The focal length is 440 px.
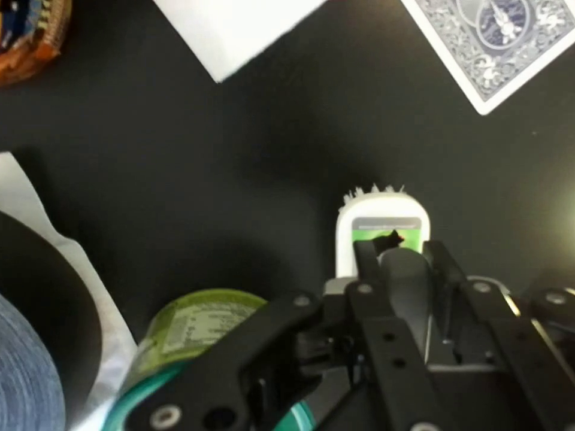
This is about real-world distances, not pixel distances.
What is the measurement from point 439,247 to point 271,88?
101mm

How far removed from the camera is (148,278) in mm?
225

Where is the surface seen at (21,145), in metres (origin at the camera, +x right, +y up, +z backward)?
(-0.115, 0.031, -0.201)

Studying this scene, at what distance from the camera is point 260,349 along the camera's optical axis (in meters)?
0.100

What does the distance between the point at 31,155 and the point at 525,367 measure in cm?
20.6

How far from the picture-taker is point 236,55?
0.628ft

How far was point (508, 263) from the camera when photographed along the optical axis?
234mm

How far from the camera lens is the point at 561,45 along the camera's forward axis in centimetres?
19.6

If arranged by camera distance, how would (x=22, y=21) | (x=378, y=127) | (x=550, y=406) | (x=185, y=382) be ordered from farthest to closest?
1. (x=378, y=127)
2. (x=22, y=21)
3. (x=185, y=382)
4. (x=550, y=406)

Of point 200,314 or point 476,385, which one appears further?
point 200,314

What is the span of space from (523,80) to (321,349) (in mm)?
164

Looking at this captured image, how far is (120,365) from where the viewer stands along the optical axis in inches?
9.38

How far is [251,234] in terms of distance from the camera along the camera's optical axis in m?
0.220

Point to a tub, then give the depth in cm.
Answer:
(199,327), 19.3 cm

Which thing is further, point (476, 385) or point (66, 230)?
point (66, 230)

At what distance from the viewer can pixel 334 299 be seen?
0.130 meters

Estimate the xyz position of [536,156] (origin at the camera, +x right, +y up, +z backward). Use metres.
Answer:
(0.126, 0.030, -0.213)

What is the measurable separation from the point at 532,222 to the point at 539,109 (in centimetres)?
6.0
